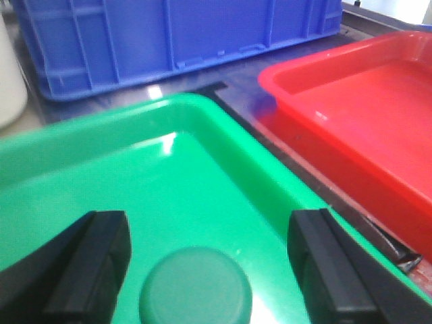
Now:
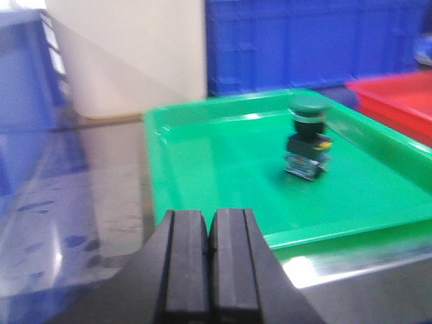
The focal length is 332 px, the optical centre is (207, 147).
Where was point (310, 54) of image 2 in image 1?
[202, 18]
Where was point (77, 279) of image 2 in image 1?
out of view
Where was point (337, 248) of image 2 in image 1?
out of view
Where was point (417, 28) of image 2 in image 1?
out of view
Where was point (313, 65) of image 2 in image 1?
[209, 35]
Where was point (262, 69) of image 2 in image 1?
[127, 49]
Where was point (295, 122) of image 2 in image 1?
out of view
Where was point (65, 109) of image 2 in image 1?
out of view
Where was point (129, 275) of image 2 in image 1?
on the gripper
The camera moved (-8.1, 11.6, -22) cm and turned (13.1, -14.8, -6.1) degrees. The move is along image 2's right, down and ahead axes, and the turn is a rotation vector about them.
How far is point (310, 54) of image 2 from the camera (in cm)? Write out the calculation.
In image 1: (202, 18)
Lens distortion: small
Corrected for the turn = (202, 18) rotated by (-13.1, 14.8, 6.1) degrees = (297, 102)
Shift in y = 102 − 54 = 48 px
Pixels from centre = 102 − 147 = -45 px
Depth = (focal length × move down − pixels from centre × move ahead) / shift = (332 × 11.6 − (-45) × (-22)) / 48 = (3851.2 − 990) / 48 = 2861.2 / 48 = 59.6 cm
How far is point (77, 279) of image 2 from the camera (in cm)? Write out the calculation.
In image 1: out of view, so can't triangulate
Depth ≈ 23.2 cm
